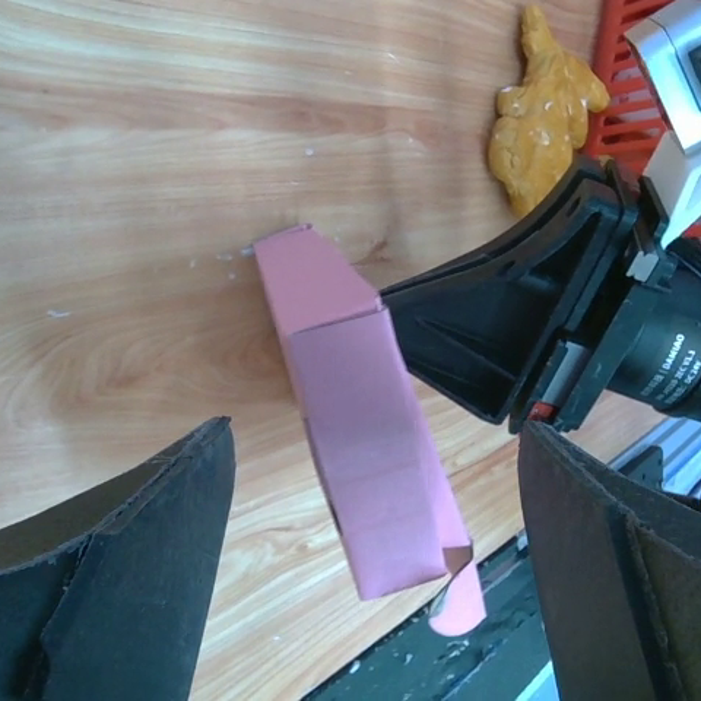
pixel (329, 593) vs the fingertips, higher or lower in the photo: lower
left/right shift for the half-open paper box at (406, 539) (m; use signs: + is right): +0.008
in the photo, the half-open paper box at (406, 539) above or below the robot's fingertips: below
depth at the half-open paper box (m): 0.151
